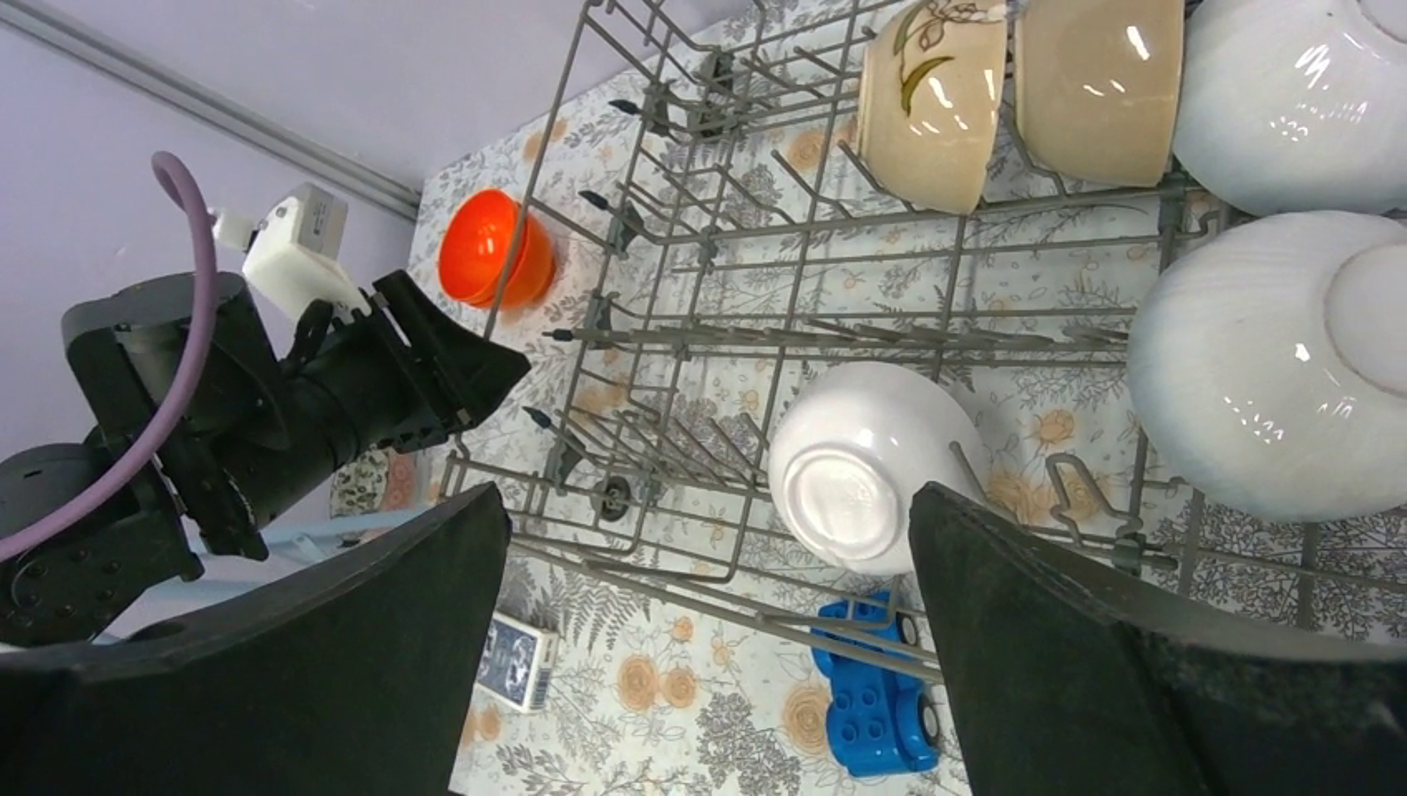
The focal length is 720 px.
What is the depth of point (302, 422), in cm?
34.4
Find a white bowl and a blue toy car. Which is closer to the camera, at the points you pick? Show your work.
White bowl: at (871, 423), depth: about 32.8 cm
Blue toy car: at (881, 717), depth: about 38.0 cm
Comparison: 32.8 < 38.0
Answer: white bowl
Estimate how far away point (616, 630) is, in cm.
55.6
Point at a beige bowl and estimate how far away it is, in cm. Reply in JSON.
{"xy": [934, 58], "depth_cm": 33.7}
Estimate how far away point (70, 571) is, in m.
0.291
